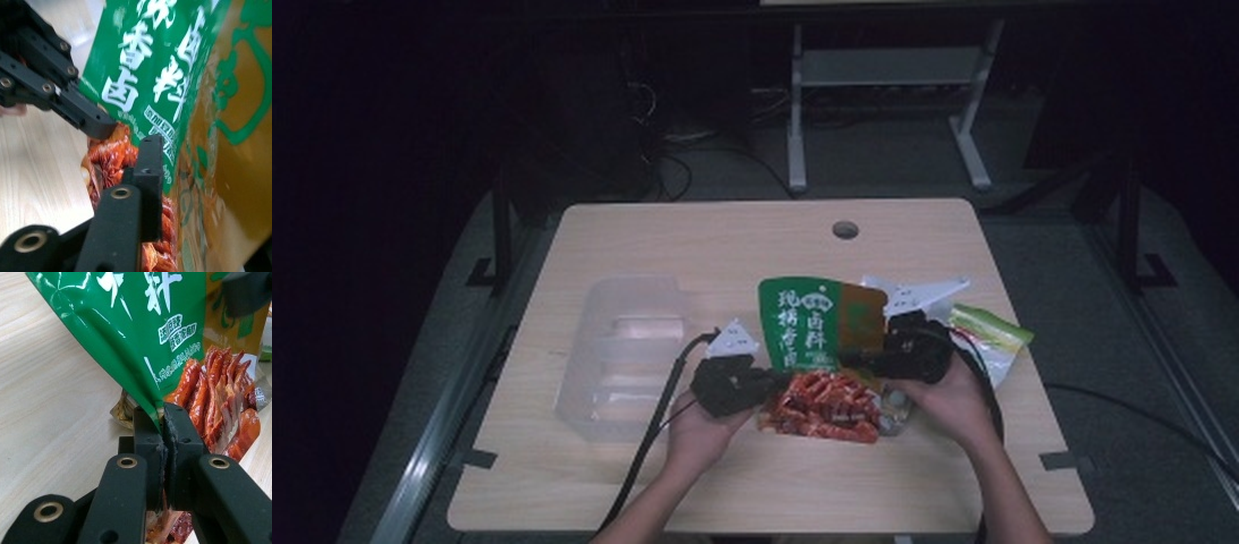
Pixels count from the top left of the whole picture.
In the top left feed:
The estimated depth of the spot at pixel [33, 44] from the camera is 17.8 cm.
The distance from the camera to the spot at pixel [75, 69] minus the distance to the spot at pixel [25, 85] comes out to 2.7 cm.
The spot at pixel [256, 243] and the spot at pixel [25, 85] are 15.1 cm apart.
The estimated distance from the spot at pixel [228, 231] to the spot at pixel [33, 44] is 17.4 cm.
